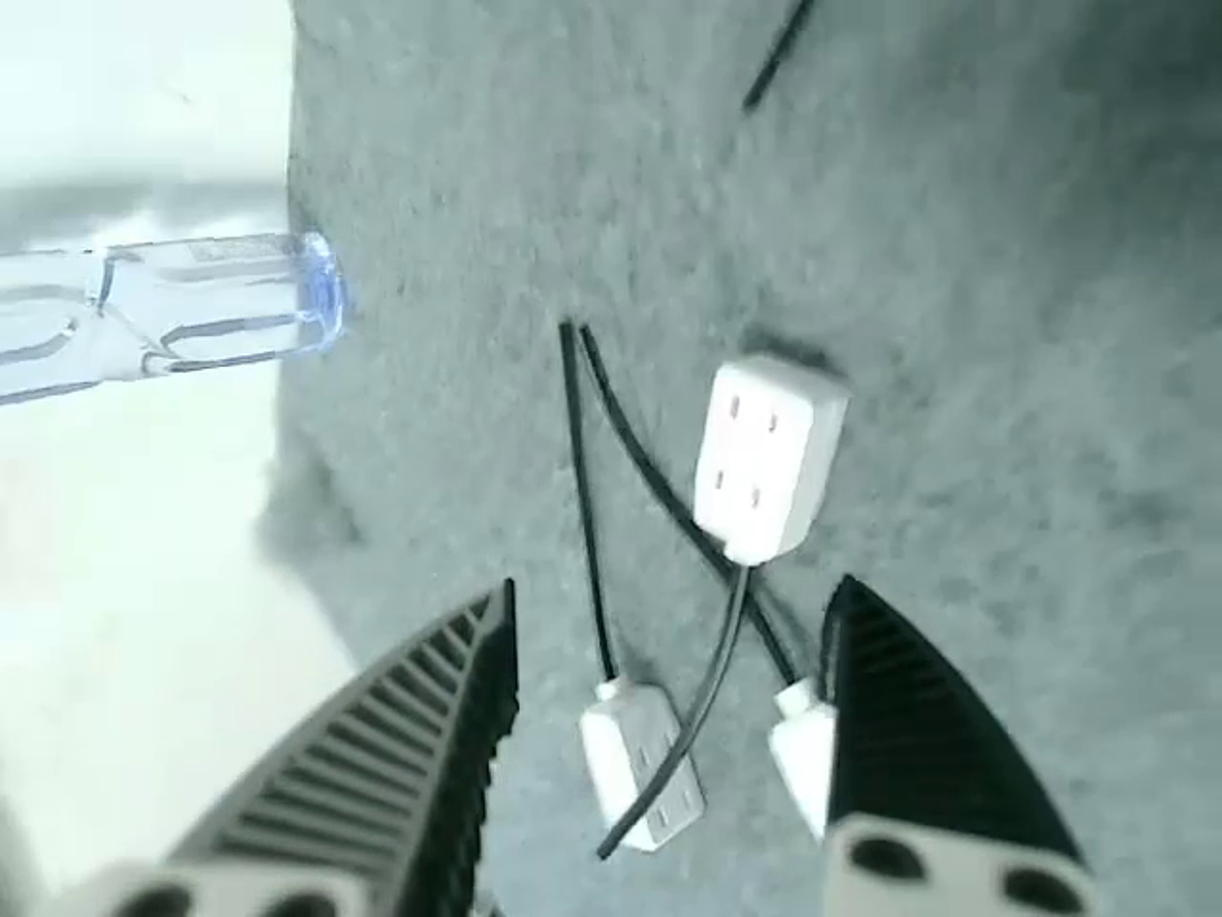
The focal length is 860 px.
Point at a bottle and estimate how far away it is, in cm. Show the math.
Location: (121, 314)
Edges: (156, 242), (177, 370)
Apparent size = sqrt((177 - 156)^2 + (370 - 242)^2) = 130 px
Physical size ≈ 6.1 cm
Distance from the camera = focal length * physical size / apparent size = 860 * 6.1 / 130 = 40.4 cm
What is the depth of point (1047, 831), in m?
0.079
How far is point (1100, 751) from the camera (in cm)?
18.8
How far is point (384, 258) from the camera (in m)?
0.403
